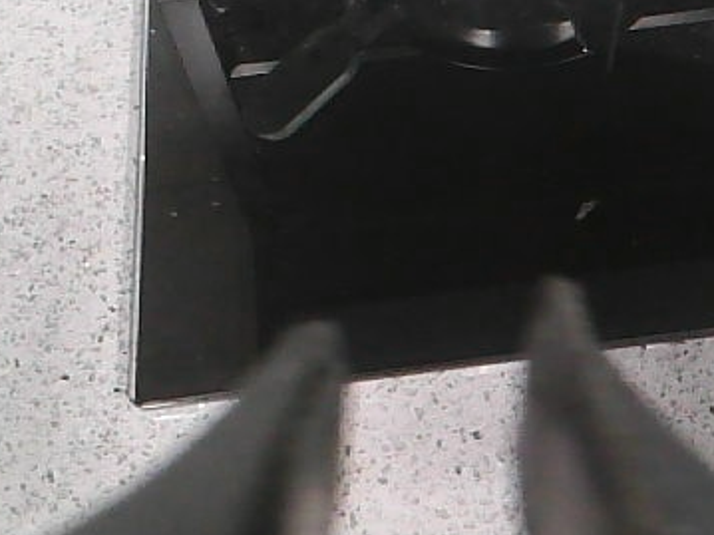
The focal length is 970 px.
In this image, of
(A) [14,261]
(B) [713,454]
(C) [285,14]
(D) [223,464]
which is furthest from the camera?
(C) [285,14]

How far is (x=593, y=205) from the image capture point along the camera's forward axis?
31.3 centimetres

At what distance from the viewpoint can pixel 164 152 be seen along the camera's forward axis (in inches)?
13.44

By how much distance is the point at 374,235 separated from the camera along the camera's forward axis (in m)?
0.32

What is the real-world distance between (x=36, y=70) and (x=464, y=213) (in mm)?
168

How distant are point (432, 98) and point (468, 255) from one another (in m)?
0.06

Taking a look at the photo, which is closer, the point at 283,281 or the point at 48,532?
the point at 48,532

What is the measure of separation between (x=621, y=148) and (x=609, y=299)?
55mm

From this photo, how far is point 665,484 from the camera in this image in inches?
3.24

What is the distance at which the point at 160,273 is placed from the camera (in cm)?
32.2

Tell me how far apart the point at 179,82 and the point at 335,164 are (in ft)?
0.22

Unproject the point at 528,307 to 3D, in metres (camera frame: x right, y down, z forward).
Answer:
(0.053, 0.012, 0.302)

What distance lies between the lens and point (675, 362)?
29.3 cm

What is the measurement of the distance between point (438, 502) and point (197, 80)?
0.17 metres

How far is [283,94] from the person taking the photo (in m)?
0.34

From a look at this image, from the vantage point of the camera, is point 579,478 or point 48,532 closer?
point 579,478

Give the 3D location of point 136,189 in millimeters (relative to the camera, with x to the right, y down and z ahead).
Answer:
(-74, -27, 338)

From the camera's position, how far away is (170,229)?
328 millimetres

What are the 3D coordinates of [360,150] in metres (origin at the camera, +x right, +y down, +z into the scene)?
(0.001, -0.040, 0.332)

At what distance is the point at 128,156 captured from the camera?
0.34 m

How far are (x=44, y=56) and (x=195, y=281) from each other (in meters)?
0.12

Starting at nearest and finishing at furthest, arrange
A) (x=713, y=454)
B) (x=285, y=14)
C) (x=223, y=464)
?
(x=223, y=464)
(x=713, y=454)
(x=285, y=14)

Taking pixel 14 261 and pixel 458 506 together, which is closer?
pixel 458 506
